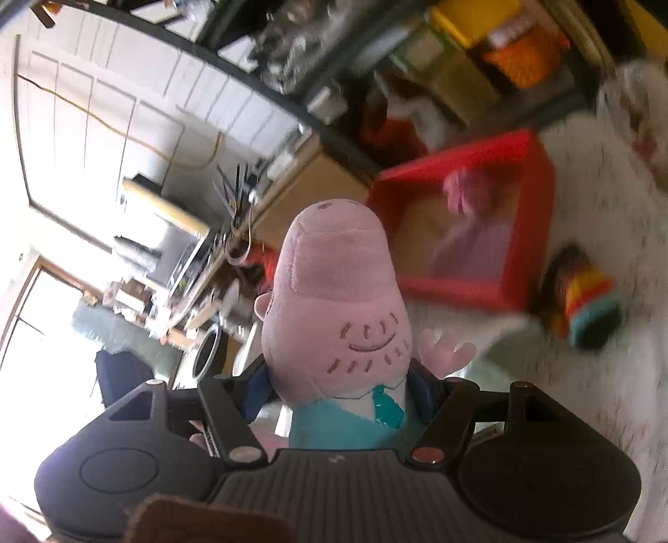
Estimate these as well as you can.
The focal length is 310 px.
Prompt: Give me the range from the camera to the spot at pixel [542, 461]. Answer in metres.
Response: 0.046

Prompt: Give the 3D distance separating the spot at pixel [215, 327] and the spot at pixel [542, 461]. Answer in metres.
Response: 1.245

Prompt: How far is the spot at pixel [223, 138] from me, looking through this camera? Answer in metres.
Response: 1.080

Prompt: How far is the spot at pixel [526, 144] from me, looking through this camera? Answer in metres.
Response: 0.253

Prompt: Can you tell how far the spot at pixel [215, 327] is from the camera? Answer in metres.
Response: 1.171

